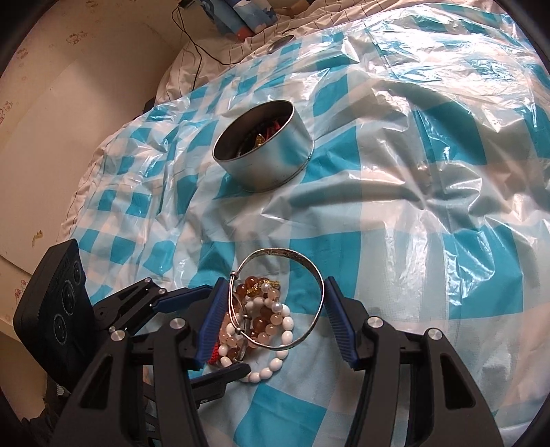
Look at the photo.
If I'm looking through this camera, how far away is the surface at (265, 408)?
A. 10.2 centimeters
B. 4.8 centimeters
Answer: A.
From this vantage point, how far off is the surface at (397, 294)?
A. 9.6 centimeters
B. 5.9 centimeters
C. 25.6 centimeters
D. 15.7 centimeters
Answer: A.
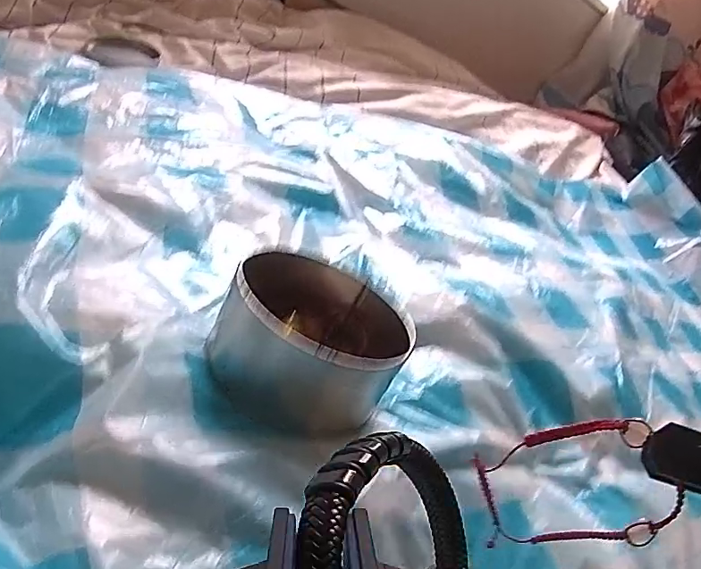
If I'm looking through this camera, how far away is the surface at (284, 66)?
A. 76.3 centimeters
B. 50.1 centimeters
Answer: A.
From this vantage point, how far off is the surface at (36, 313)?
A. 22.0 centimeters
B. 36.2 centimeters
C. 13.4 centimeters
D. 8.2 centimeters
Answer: A.
